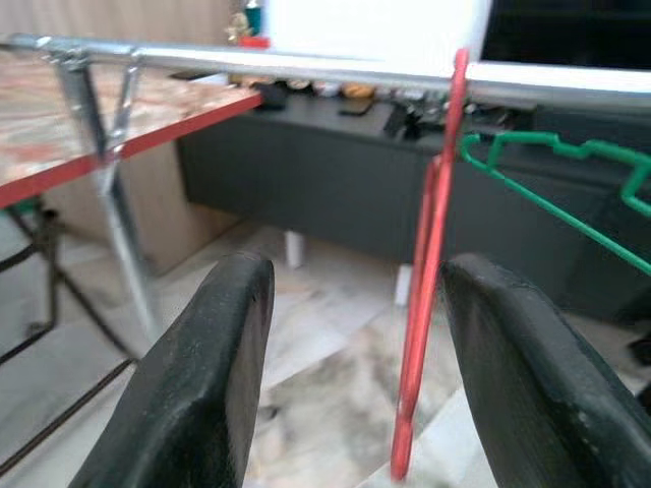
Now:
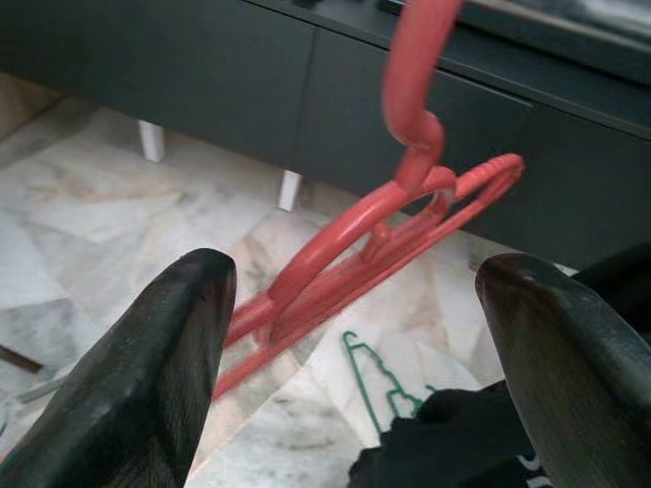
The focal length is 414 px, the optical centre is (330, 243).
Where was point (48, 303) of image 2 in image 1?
hidden
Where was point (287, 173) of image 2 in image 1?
[400, 276]
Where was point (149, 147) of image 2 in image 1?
[291, 256]
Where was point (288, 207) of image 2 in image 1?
[402, 302]
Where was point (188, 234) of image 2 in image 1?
[318, 322]
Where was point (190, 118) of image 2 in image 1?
[326, 228]
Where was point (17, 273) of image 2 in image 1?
hidden
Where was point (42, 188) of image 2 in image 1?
hidden
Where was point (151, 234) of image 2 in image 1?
[290, 320]
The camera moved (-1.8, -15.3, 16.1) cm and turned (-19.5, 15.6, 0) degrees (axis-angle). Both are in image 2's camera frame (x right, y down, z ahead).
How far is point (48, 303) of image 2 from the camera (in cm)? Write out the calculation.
Same point in image 1: hidden, so can't triangulate
Depth ≈ 80.8 cm
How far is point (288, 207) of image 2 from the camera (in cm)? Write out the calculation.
Same point in image 1: (402, 302)
Lens distortion: small
With the camera's turn undone = (402, 302) rotated by (19.5, -15.6, 0) degrees = (287, 159)
Shift in y = 159 - 207 = -48 px
Pixels from centre = 159 - 243 = -84 px
Depth = (focal length * move down - pixels from centre * move ahead) / shift = (414 * (-15.3) - (-84) * 16.1) / (-48) = (-6334.2 - (-1352.4)) / (-48) = -4981.8 / (-48) = 103.8 cm
